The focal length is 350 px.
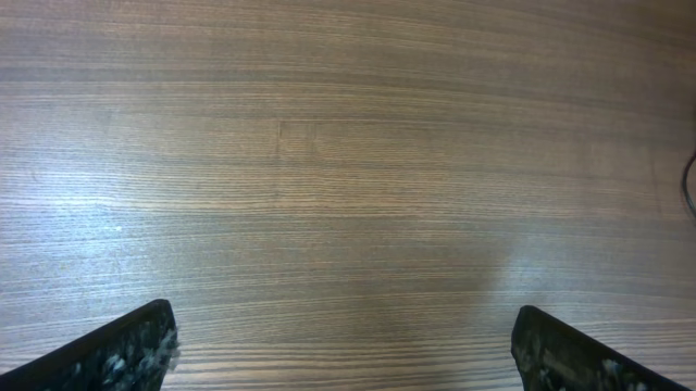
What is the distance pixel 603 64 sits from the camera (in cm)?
48.8

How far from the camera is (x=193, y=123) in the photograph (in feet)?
1.18

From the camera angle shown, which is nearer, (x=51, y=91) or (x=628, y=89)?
(x=51, y=91)

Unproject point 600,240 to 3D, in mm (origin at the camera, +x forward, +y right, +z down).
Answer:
(420, 303, 53)

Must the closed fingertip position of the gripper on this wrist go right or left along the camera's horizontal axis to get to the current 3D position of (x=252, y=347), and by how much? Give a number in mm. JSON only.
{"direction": "left", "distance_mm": 87}

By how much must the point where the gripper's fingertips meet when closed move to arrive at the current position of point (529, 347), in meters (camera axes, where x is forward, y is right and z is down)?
(-0.007, 0.046, 0.004)

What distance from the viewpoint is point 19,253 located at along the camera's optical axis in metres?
0.30

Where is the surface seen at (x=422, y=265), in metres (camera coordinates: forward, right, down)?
(0.370, 0.077, 0.073)

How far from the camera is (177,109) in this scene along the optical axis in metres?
0.36

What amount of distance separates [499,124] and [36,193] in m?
0.49

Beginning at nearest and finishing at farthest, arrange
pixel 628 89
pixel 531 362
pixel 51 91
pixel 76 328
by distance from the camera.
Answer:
pixel 531 362
pixel 76 328
pixel 51 91
pixel 628 89

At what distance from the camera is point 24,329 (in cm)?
29.0

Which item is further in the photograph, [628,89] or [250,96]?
[628,89]

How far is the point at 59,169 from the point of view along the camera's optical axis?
0.32 m

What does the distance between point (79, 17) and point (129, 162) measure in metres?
0.17

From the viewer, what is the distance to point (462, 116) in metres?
0.42

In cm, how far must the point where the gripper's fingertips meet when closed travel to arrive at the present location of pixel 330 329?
26.0

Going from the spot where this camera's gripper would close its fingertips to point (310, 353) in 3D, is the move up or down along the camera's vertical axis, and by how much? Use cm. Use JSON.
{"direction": "down", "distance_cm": 11.4}

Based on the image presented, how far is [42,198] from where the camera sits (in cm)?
31.6

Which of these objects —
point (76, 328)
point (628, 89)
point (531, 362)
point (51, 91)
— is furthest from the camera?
point (628, 89)

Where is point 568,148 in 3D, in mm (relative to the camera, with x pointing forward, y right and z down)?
(442, 277, -61)

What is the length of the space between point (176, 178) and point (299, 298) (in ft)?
0.55

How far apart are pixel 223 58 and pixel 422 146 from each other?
0.788 feet

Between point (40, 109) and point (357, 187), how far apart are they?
0.32 meters

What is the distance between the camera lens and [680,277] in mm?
429

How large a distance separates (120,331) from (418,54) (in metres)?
0.43

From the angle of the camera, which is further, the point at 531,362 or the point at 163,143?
the point at 163,143
